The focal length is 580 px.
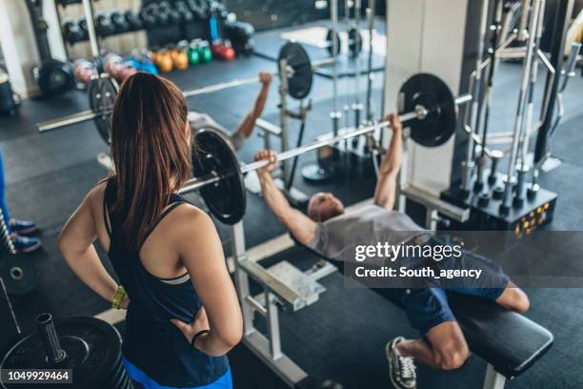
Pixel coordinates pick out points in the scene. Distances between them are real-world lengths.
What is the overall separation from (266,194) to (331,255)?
354 millimetres

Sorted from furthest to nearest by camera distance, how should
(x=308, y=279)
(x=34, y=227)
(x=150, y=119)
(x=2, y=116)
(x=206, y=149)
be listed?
(x=2, y=116), (x=34, y=227), (x=308, y=279), (x=206, y=149), (x=150, y=119)

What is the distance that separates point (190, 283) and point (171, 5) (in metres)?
6.99

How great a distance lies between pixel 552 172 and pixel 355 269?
2326 millimetres

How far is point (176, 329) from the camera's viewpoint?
135 centimetres

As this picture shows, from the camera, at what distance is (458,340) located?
1.93 m

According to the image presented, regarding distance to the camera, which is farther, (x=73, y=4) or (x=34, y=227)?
(x=73, y=4)

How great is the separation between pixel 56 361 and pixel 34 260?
1.99 metres

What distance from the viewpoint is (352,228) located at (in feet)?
7.37

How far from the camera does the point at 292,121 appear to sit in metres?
5.25

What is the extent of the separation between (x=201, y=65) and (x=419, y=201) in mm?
5289

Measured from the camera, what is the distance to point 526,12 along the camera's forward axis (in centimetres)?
288

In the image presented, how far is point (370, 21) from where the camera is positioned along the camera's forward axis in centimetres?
332

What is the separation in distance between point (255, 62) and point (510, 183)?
4925 millimetres

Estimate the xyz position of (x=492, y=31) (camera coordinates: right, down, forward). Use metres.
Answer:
(1.02, -0.83, 2.93)

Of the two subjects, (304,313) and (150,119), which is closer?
(150,119)

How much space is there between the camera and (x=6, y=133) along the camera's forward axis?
17.6 ft

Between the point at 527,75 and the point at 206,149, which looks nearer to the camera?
the point at 206,149

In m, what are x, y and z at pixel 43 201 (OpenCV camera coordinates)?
(-1.73, 0.05, 4.00)

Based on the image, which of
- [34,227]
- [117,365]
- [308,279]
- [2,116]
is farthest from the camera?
[2,116]

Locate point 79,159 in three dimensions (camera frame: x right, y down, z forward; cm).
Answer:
(-173, -28, 470)

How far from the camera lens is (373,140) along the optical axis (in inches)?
123

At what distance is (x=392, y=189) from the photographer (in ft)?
8.41
